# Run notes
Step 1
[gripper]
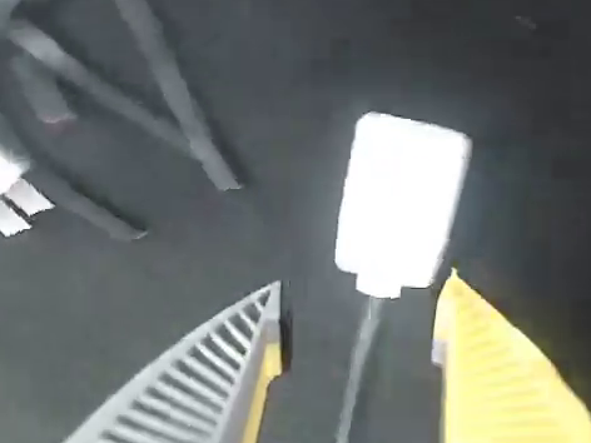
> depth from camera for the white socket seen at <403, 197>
6.1 inches.
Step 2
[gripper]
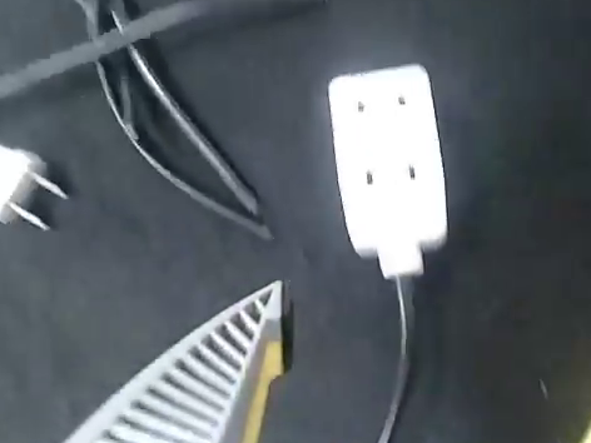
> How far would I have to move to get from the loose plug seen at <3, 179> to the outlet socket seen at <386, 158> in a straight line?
5.4 inches.
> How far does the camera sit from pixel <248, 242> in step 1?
8.0 inches.
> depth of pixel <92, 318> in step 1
8.7 inches.
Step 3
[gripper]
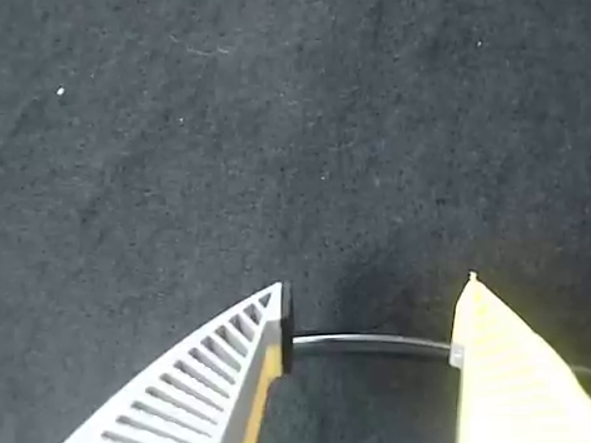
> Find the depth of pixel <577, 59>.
5.0 inches.
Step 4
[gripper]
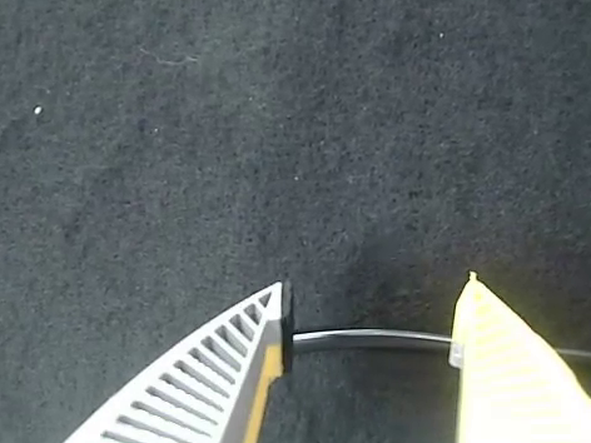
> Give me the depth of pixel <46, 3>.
6.6 inches.
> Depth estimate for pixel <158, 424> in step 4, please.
3.4 inches.
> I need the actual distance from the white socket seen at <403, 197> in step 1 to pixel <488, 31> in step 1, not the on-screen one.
2.6 inches.
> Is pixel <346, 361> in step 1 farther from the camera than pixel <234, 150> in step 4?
Yes.
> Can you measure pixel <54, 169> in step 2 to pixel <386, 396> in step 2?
5.6 inches.
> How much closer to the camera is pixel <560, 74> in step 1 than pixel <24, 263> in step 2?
1.4 inches.
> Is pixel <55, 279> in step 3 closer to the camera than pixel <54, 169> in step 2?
Yes.
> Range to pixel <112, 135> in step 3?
6.3 inches.
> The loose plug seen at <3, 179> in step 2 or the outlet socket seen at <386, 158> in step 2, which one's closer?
The outlet socket.
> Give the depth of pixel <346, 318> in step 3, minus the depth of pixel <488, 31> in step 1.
-1.4 inches.
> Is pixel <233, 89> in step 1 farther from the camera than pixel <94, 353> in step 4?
Yes.
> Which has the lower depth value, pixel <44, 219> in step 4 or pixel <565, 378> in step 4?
Pixel <565, 378> in step 4.
